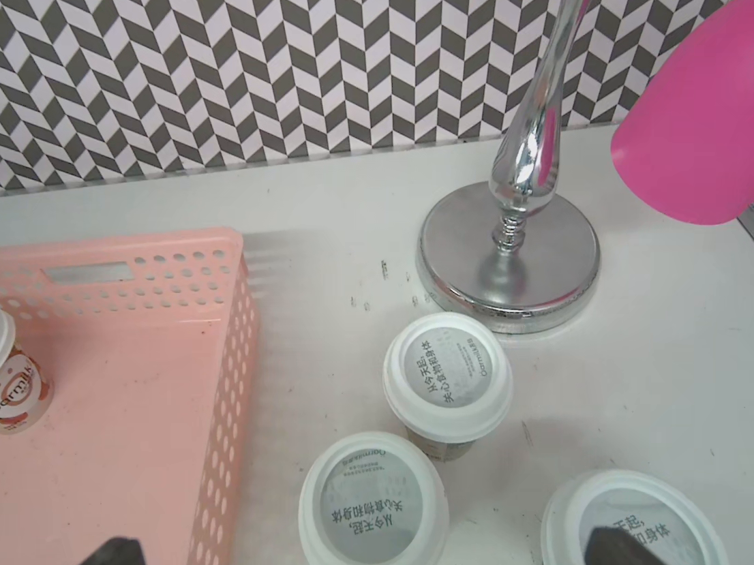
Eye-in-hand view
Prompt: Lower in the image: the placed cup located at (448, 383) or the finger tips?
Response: the finger tips

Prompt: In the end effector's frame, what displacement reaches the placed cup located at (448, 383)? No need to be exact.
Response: 62 millimetres right; 71 millimetres down; 146 millimetres forward

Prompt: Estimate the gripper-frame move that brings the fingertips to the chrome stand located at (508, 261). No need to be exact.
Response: 136 millimetres right; 58 millimetres down; 278 millimetres forward

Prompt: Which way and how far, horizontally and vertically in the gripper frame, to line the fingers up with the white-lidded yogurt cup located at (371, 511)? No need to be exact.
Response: 16 millimetres right; 105 millimetres down

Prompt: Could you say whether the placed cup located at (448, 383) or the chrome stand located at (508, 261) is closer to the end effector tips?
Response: the placed cup

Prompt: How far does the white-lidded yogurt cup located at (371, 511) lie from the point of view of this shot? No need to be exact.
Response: about 225 millimetres

